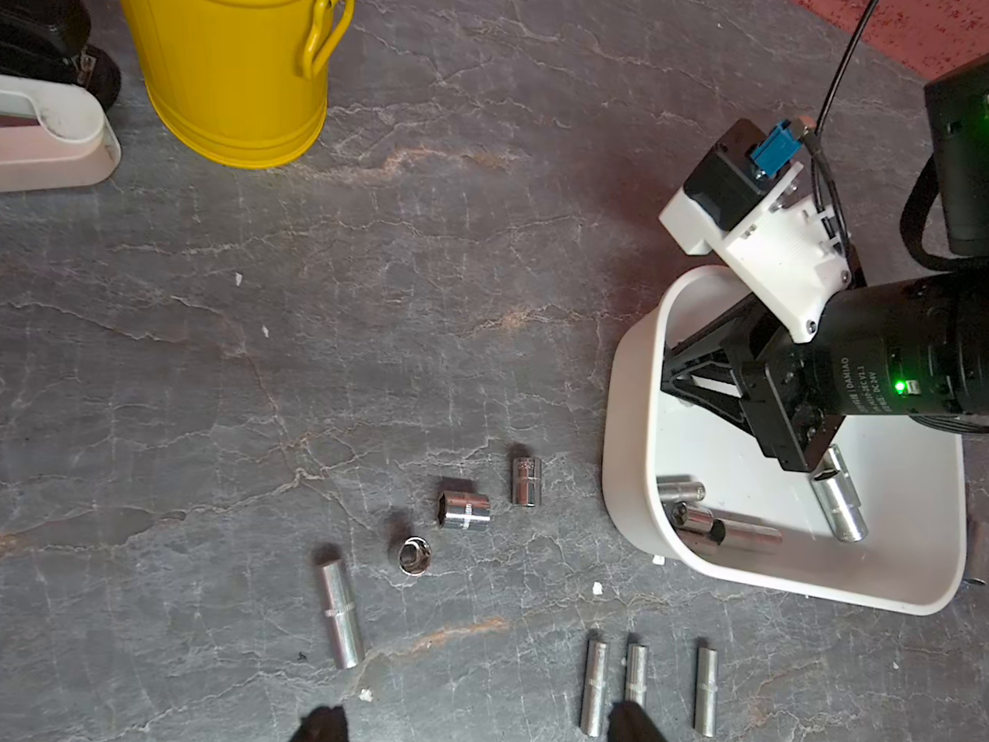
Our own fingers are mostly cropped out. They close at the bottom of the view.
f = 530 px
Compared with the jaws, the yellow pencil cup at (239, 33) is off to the left.
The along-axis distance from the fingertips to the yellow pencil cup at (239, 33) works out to 192 millimetres.
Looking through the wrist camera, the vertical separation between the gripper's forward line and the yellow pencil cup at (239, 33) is 126 millimetres up.
